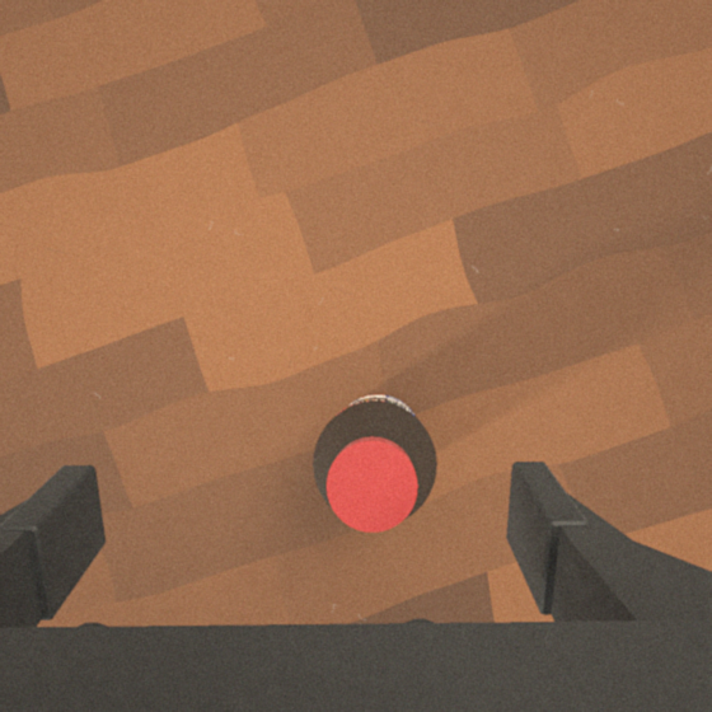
Question: How far into the scene is the bottle at <375, 465>, counting from the camera? In inches, please. Return JSON.
Answer: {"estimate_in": 7.4}

Question: Need depth of point <191, 228> from the camera. In inches, please. Return JSON.
Answer: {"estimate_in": 14.1}

Question: Tell me the distance from the viewpoint to point <17, 385>. In inches, please. Return JSON.
Answer: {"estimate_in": 14.2}

